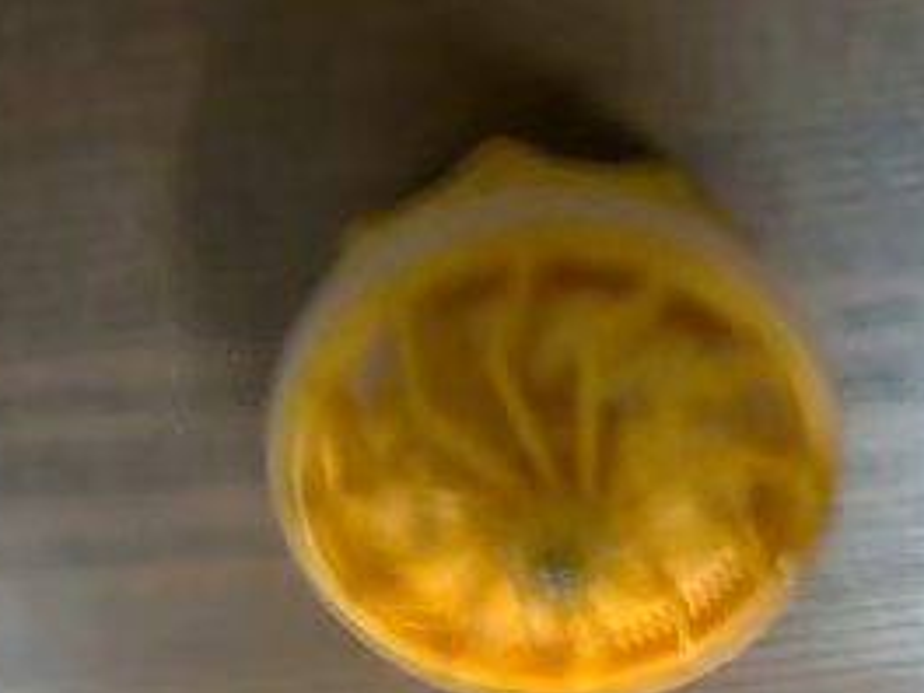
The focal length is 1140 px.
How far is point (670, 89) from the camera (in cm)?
11.0
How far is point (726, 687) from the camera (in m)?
0.143
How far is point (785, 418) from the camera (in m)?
0.099
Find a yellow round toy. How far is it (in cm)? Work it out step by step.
Position in the image: (551, 421)
Edges: (323, 598), (769, 288)
Apparent span = √((769 - 323)² + (598 - 288)²) = 543 px
Physical span ≈ 4.9 cm
Distance = focal length × physical span / apparent span = 1140 × 4.9 / 543 = 10.3 cm
